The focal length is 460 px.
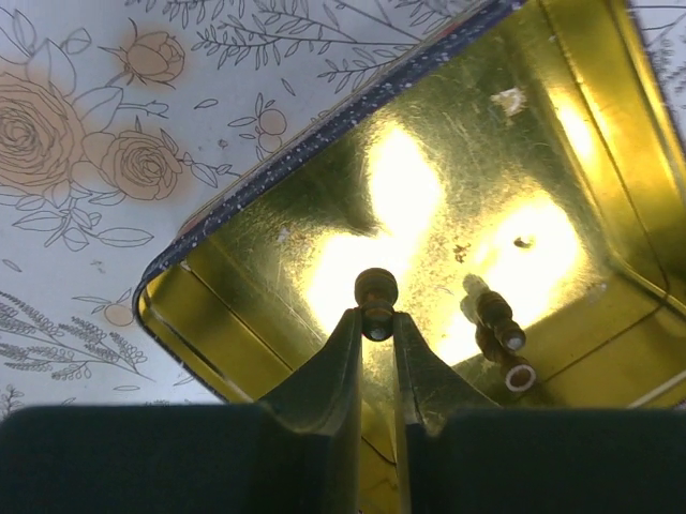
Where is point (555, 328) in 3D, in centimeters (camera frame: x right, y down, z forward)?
(10.4, 3.5, 21.6)

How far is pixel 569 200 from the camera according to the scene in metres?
0.190

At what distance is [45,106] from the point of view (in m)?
0.172

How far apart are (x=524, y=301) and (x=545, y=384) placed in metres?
0.051

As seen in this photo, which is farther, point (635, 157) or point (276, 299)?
point (276, 299)

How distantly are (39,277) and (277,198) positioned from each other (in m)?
0.102

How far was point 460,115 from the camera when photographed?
0.174m

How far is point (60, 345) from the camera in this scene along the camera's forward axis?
20.9cm

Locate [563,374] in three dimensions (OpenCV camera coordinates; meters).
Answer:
(0.112, 0.060, 0.223)

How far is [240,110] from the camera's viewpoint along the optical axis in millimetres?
175

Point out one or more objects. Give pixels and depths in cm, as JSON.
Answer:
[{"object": "gold tray", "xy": [596, 193], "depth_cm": 18.9}]

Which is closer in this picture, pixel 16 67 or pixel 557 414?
pixel 557 414

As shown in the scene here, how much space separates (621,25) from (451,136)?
0.227 feet

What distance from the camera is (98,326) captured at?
0.207m

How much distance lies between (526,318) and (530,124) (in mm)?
91

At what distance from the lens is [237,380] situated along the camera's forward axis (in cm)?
17.4

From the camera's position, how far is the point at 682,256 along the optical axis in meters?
0.173

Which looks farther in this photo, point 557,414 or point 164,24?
point 164,24
